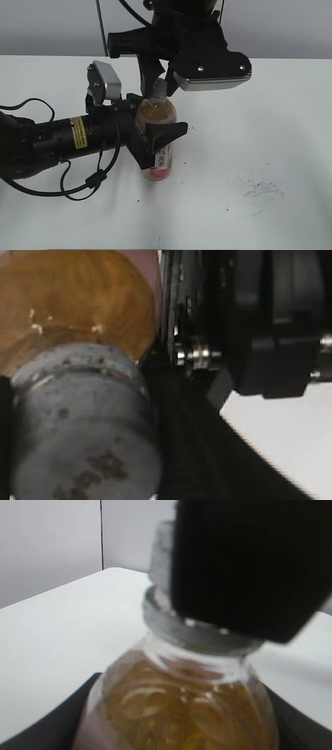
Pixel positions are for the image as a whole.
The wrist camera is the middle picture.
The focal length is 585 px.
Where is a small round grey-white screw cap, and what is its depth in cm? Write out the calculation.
Location: (81, 450)
Opposite edges: (16, 437), (157, 437)
Size in the image = 157 - 16 = 141 px
Actual size ≈ 2.5 cm
Depth = focal length × actual size / size in the image = 585 × 2.5 / 141 = 10.4 cm
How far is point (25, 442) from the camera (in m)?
0.103
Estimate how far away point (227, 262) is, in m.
0.141
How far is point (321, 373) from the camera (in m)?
0.145
